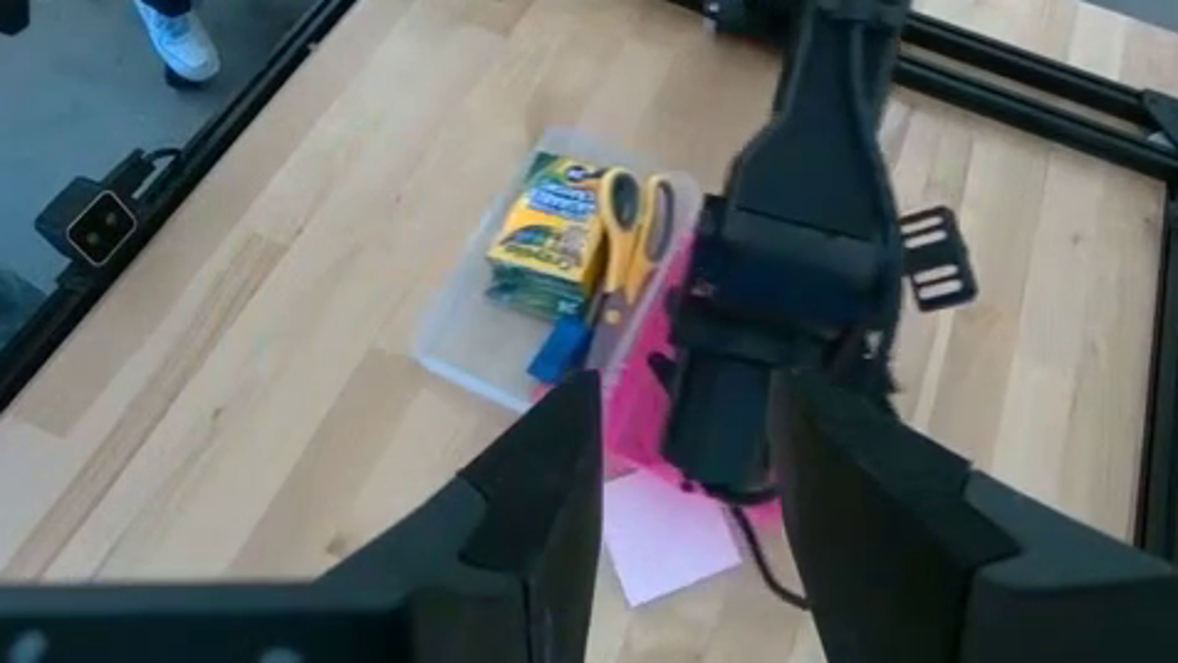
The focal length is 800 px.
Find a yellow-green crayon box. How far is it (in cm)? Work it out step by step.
Location: (550, 241)
Edge pixels: (513, 206), (603, 234)
Size in pixels = √((603 - 513)² + (234 - 206)²) = 94 px
Actual size ≈ 6.9 cm
Depth = focal length · actual size / size in pixels = 800 · 6.9 / 94 = 58.7 cm
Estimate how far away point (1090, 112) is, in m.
0.710
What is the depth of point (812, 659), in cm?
47.7
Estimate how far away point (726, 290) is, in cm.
31.8
